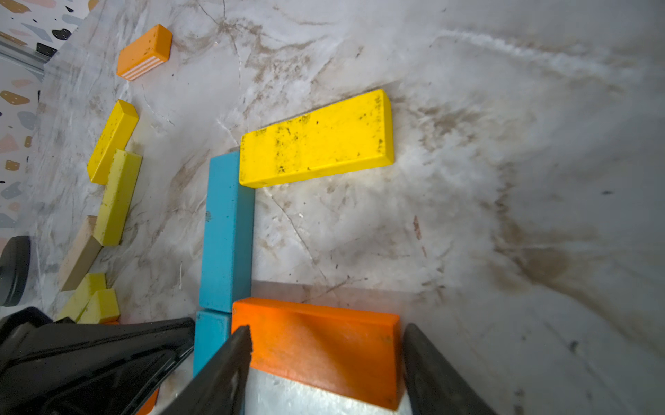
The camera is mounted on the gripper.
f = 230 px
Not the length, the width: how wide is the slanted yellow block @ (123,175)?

0.028 m.

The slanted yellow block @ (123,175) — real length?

0.089 m.

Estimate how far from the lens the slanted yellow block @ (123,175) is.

0.229 m.

